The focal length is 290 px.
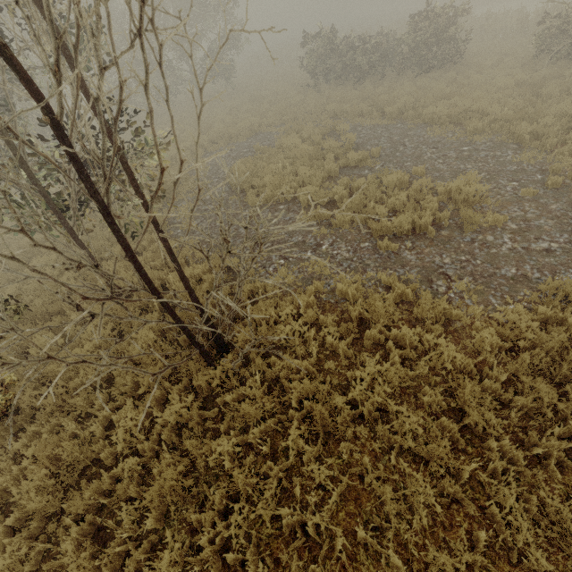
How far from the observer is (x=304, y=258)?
752 cm

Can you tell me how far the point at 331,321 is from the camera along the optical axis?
558 centimetres

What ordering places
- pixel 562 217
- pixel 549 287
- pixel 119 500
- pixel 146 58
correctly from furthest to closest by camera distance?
pixel 562 217 > pixel 549 287 > pixel 119 500 > pixel 146 58

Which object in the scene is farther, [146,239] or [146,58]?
[146,239]

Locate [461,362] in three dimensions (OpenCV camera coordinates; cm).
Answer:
(283, 123, 461)

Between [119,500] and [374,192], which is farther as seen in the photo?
[374,192]

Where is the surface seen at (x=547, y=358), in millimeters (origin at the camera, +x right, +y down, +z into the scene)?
(3753, 1046, 4105)

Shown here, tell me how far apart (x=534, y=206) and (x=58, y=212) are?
11031mm

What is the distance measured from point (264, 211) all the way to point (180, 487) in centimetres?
797

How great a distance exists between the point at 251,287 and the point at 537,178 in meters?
8.71

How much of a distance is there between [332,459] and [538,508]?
7.86ft

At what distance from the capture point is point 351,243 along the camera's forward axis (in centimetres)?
761

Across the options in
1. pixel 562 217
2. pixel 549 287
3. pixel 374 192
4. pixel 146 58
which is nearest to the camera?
pixel 146 58

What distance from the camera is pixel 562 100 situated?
10938 mm

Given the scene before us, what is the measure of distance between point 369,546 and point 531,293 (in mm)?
5076

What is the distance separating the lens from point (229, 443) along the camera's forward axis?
4121mm

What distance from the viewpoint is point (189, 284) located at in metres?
4.96

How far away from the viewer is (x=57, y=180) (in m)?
6.21

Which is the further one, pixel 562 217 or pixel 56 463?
pixel 562 217

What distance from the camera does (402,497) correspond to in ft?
11.3

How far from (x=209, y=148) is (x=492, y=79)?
1548 centimetres

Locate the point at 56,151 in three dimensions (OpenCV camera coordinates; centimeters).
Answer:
(-497, -292, 620)
